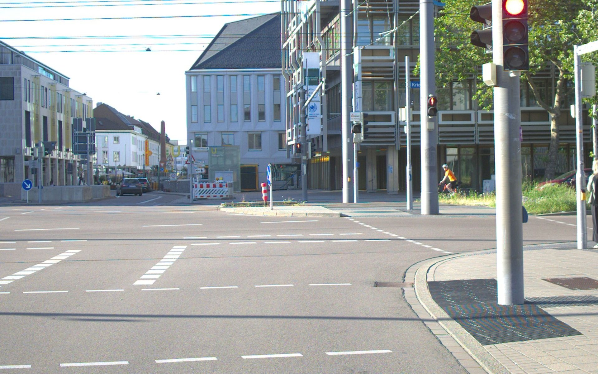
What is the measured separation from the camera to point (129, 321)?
10.5 m

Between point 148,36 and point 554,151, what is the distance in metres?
43.0

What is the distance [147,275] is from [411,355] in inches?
276

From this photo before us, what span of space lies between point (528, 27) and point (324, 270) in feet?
145

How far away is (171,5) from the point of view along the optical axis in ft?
112

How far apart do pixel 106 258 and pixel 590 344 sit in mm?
10514

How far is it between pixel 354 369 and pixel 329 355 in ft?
2.15

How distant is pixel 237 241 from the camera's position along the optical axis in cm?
2121

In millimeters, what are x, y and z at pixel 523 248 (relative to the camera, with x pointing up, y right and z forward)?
(-1185, 4106, 19385)

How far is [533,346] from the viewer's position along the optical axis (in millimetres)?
8902

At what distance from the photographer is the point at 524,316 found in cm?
1082

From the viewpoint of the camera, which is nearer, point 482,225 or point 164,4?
point 482,225

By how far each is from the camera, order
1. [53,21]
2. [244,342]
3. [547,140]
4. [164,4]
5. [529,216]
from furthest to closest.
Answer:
[547,140] → [53,21] → [164,4] → [529,216] → [244,342]

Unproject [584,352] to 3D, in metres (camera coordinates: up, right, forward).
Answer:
(-1.34, 2.29, 8.49)

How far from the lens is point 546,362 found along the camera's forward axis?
8.21 metres

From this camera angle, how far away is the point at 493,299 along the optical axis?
12.0 metres

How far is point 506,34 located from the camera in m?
58.2

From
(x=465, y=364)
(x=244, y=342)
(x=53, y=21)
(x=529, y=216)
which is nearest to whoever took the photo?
(x=465, y=364)

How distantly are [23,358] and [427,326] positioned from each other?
379 cm

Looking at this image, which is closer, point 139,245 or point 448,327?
point 448,327

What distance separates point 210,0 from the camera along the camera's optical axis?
3404 cm

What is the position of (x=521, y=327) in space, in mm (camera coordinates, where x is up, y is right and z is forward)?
(-1348, 2113, 10057)
